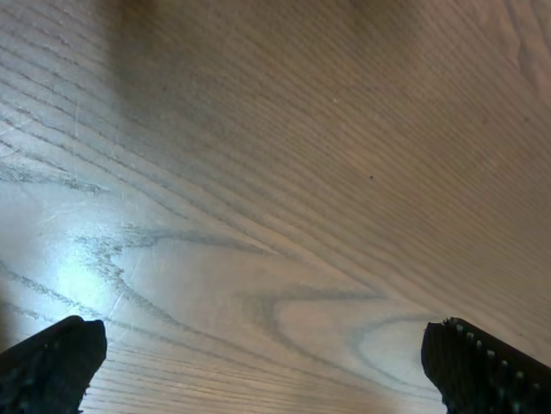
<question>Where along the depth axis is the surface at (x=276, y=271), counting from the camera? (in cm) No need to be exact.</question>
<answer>Somewhere near 25 cm.</answer>
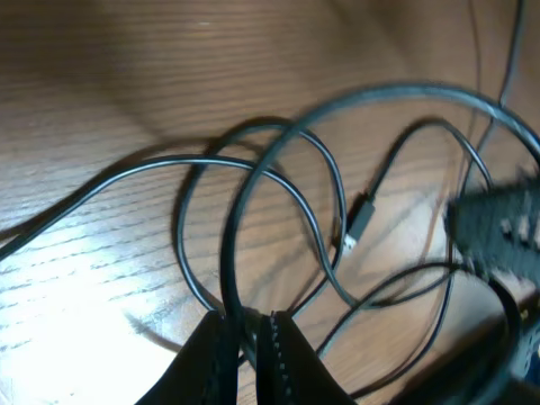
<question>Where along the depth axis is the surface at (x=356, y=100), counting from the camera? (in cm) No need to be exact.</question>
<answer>Somewhere near 23 cm.</answer>
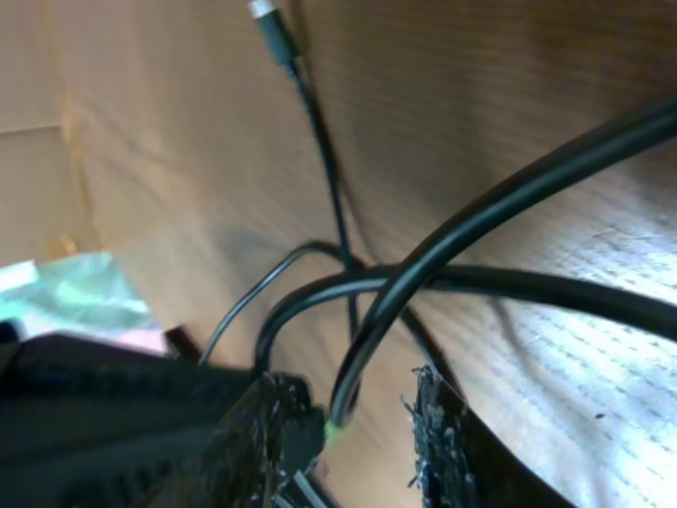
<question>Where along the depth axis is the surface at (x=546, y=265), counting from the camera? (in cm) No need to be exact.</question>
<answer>Somewhere near 13 cm.</answer>
